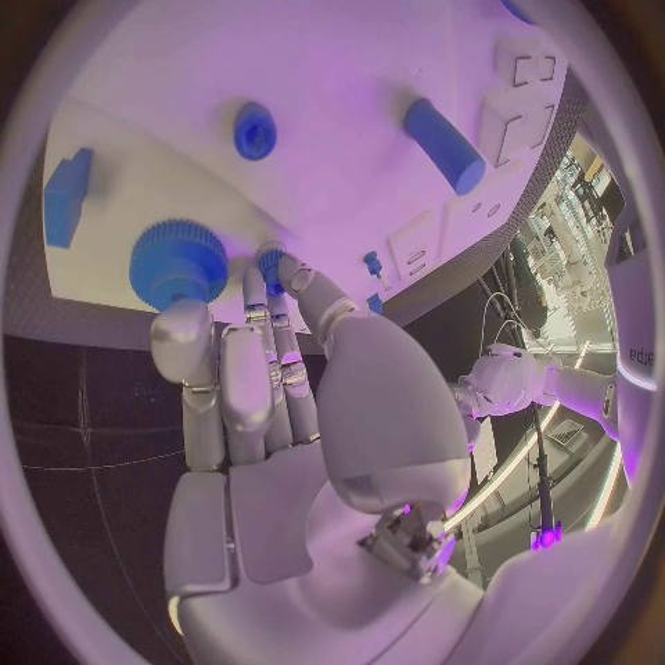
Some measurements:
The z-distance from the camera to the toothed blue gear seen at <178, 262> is 7.8 centimetres.
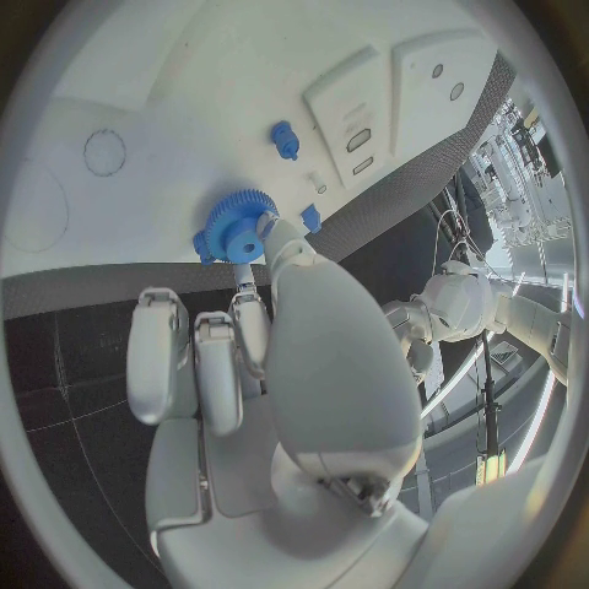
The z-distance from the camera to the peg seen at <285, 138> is 8.3 centimetres.
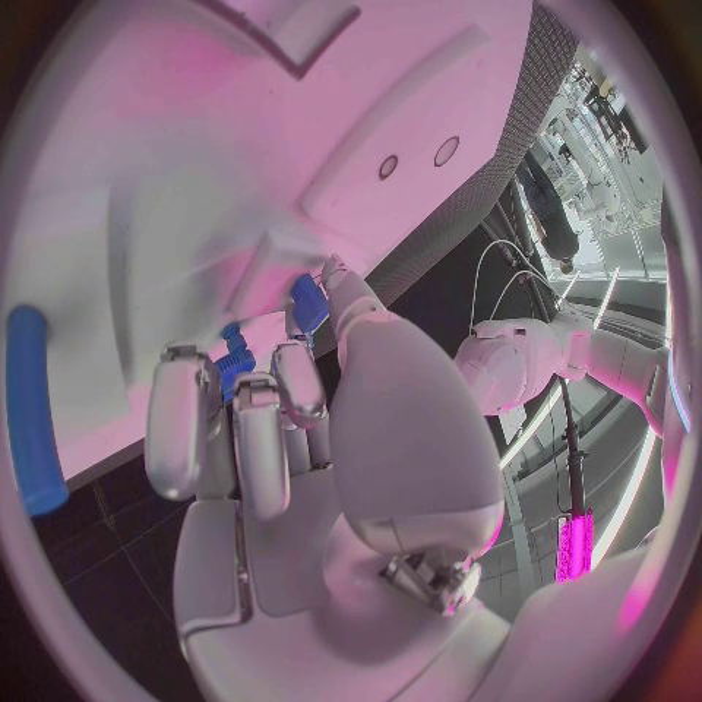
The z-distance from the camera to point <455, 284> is 77.5 centimetres.
